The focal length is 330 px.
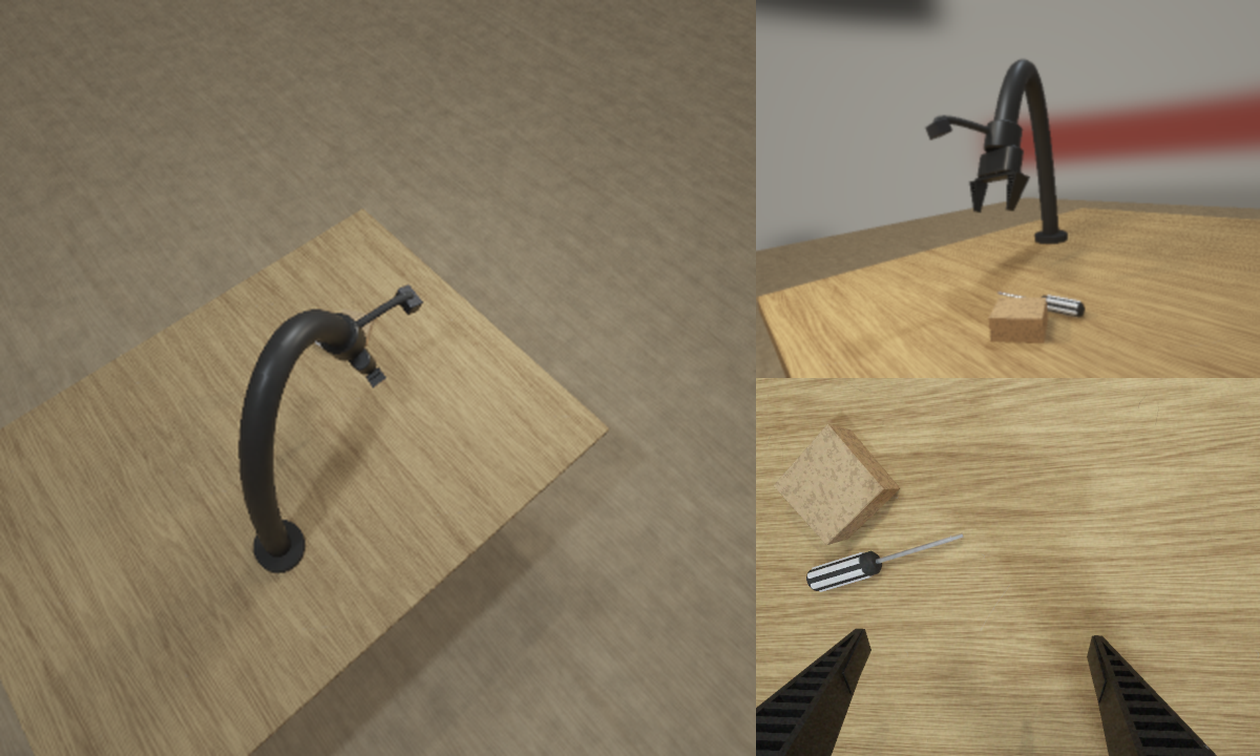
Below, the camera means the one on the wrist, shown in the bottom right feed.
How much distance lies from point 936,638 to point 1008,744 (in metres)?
0.129

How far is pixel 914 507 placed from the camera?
0.911 feet

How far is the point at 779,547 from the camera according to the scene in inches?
11.78

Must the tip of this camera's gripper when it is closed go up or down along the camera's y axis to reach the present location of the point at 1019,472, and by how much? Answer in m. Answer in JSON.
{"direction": "up", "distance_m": 0.109}

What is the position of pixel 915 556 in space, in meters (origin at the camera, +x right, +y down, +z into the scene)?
(-0.082, -0.010, 0.288)

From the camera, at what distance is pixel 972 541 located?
28.0cm

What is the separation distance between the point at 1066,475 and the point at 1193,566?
0.123 metres

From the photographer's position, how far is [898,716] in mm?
332

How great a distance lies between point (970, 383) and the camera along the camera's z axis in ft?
0.820

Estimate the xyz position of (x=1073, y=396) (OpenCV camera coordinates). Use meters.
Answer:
(0.048, -0.125, 0.246)

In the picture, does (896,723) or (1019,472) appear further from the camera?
(896,723)

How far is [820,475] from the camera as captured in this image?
246mm

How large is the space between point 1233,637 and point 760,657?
1.454ft

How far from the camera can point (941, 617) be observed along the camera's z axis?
30.0 centimetres

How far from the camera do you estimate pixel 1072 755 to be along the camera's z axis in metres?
0.323

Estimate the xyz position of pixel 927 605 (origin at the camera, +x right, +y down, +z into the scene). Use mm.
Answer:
(-73, 35, 299)

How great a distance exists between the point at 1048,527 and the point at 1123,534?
0.059m

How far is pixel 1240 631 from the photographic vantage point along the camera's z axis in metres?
0.277

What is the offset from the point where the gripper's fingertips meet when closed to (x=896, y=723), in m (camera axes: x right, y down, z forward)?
(-0.100, 0.126, 0.188)

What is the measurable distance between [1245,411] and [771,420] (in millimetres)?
365
